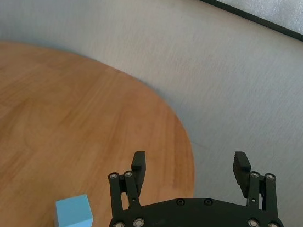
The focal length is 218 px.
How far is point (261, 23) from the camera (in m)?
0.44
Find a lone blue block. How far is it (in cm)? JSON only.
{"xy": [73, 214], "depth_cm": 21.0}
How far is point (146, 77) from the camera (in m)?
0.58
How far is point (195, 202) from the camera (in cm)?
10.8
